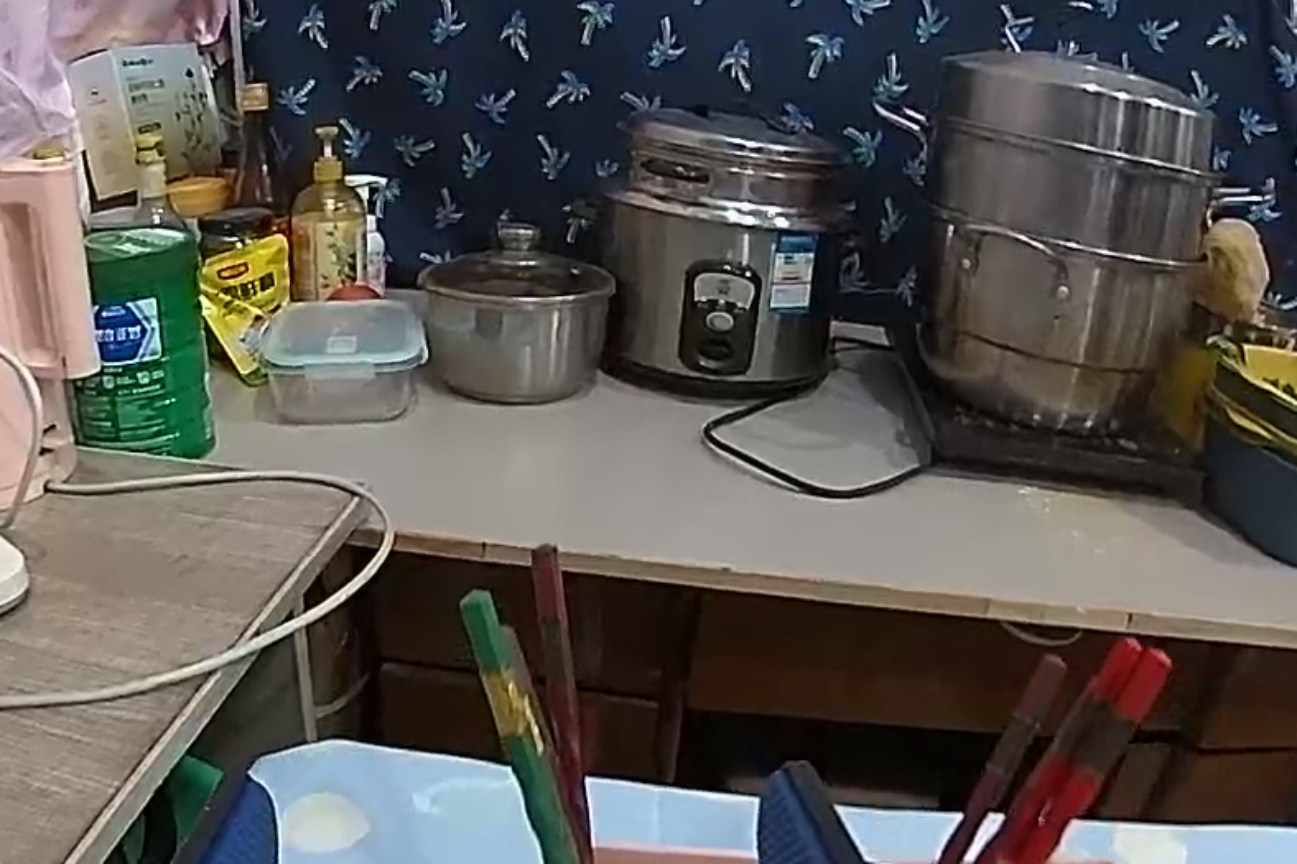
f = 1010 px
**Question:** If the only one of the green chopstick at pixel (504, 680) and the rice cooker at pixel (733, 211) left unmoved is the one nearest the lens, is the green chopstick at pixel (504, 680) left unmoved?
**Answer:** yes

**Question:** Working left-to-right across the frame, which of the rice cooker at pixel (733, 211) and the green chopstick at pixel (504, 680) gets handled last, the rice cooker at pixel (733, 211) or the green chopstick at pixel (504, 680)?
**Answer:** the rice cooker

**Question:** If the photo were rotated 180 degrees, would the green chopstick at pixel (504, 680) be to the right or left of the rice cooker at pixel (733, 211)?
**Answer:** right

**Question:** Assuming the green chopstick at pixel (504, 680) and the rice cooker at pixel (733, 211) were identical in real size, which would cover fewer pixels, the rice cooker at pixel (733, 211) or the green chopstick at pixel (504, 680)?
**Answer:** the rice cooker

